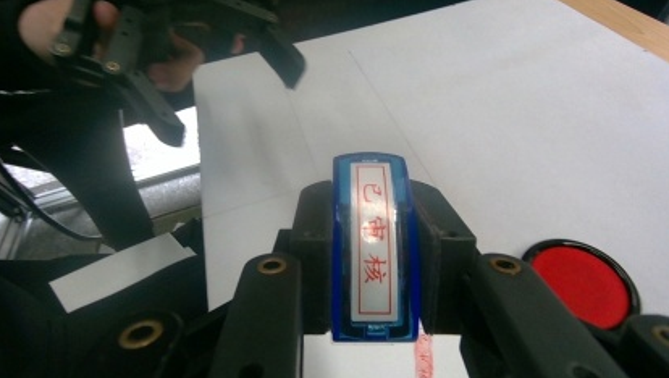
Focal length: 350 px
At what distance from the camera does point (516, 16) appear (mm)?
453 mm

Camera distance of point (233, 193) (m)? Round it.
0.32 m

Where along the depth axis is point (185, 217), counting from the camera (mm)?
1217 mm

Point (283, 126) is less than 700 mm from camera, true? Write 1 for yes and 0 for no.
1

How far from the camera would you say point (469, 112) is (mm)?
354 mm

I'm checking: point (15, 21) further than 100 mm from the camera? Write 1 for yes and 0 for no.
1

